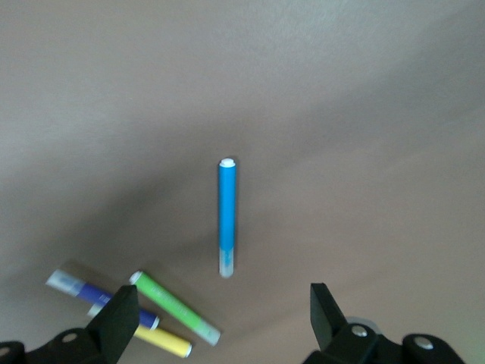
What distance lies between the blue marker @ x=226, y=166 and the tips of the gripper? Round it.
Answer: 6 inches
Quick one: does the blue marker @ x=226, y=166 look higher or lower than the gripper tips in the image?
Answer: higher
